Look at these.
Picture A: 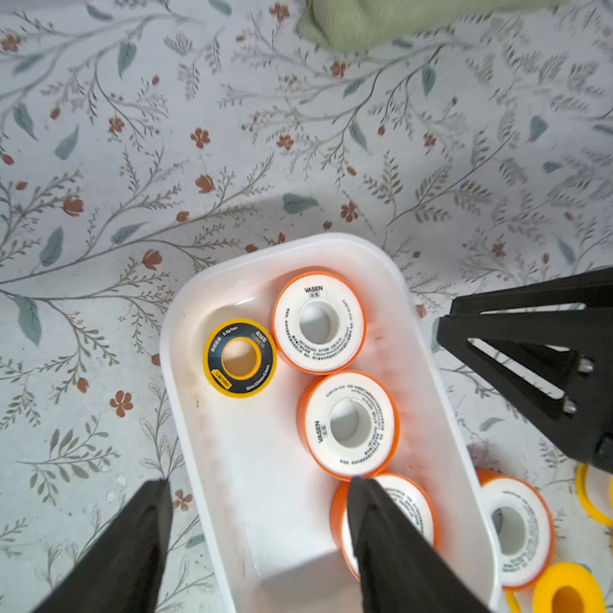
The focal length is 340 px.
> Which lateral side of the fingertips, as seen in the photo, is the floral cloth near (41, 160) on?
Left.
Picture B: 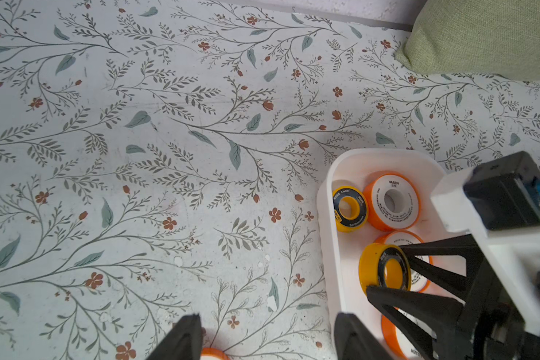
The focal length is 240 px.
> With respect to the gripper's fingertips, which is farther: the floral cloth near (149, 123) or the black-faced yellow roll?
The floral cloth.
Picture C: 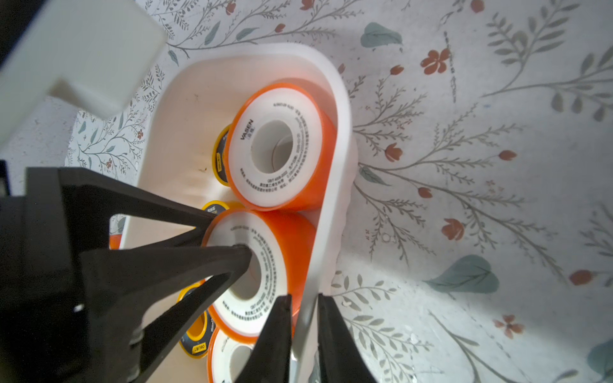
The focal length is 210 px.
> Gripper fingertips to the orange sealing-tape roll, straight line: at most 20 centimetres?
Yes.
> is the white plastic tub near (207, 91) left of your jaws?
Yes.
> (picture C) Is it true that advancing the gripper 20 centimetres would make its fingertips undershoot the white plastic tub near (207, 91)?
No.
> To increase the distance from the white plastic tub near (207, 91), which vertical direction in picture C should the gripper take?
Down.
